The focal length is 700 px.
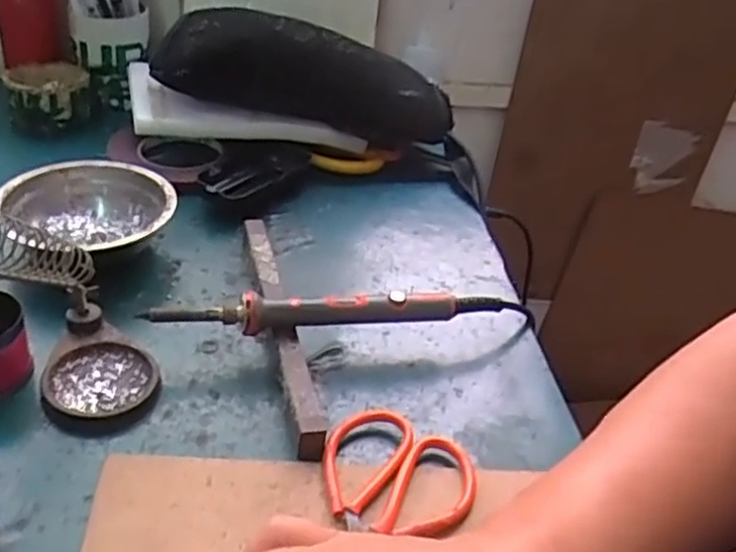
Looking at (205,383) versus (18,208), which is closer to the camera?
(205,383)

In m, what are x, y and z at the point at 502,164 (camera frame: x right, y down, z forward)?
(0.149, -0.125, 0.819)

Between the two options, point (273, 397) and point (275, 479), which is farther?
point (273, 397)

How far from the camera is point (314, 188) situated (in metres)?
0.612

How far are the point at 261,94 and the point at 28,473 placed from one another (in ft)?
1.289

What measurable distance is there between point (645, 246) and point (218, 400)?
658 mm

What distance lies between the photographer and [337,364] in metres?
0.442

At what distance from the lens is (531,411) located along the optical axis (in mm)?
432

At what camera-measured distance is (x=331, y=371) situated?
43.5 cm

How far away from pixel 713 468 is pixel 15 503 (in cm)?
31.1

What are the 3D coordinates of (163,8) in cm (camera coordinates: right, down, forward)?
(-20.8, -27.1, 69.1)

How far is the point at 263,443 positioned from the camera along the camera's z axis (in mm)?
376

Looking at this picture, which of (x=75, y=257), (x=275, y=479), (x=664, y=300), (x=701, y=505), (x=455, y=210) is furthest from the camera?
(x=664, y=300)

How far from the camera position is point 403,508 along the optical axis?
35.8cm

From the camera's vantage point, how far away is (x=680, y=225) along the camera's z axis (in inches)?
34.70

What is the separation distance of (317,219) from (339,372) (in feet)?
0.599

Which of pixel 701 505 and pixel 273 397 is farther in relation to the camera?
pixel 273 397

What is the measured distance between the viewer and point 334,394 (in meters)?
0.420

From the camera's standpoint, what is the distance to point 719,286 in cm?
92.2

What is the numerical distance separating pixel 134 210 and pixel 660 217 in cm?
62.5

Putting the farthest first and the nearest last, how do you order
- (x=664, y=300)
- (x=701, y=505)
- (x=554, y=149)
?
1. (x=664, y=300)
2. (x=554, y=149)
3. (x=701, y=505)

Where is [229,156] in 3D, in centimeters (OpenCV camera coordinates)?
(-12.1, -10.4, 60.2)

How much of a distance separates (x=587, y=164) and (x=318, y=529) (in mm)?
666
